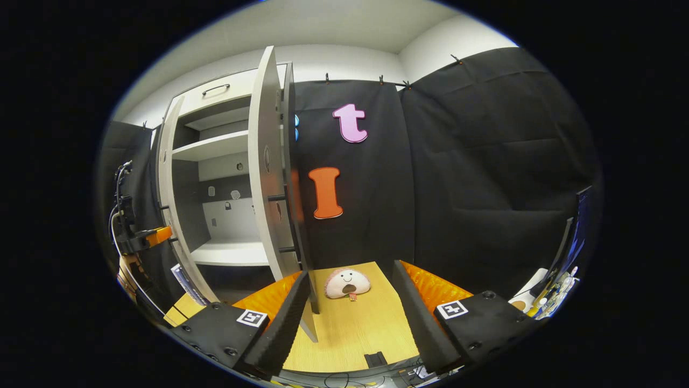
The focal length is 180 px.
> Of the two, the small plush toy near (347, 283) and the wooden counter near (350, 328), which is closest to the camera?
[1] the small plush toy
[2] the wooden counter
2
> Of the two, the point at (215, 174) and the point at (245, 88), which is closest to the camera?
[1] the point at (245, 88)
[2] the point at (215, 174)
1
> Of the two, the point at (417, 240) and the point at (323, 298), which is closest to the camera?
[1] the point at (323, 298)
[2] the point at (417, 240)
1
